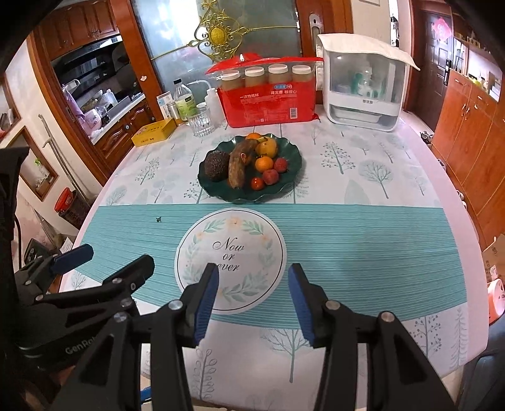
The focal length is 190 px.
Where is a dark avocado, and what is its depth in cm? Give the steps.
Pixel: (216, 164)
Opposite edges: (214, 181), (216, 149)
Size in pixels = sqrt((216 - 214)^2 + (181 - 149)^2) = 32 px
Actual size ≈ 7.1 cm
Distance = focal length * actual size / size in pixels = 190 * 7.1 / 32 = 42.2 cm
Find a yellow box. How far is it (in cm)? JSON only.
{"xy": [153, 131], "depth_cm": 62.3}
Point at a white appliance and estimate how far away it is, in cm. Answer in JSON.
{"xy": [363, 82], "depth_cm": 38.9}
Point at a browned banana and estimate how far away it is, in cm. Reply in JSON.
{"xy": [238, 164], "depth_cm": 37.0}
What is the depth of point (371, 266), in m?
0.272
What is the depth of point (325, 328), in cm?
6.7
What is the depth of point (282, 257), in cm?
31.4
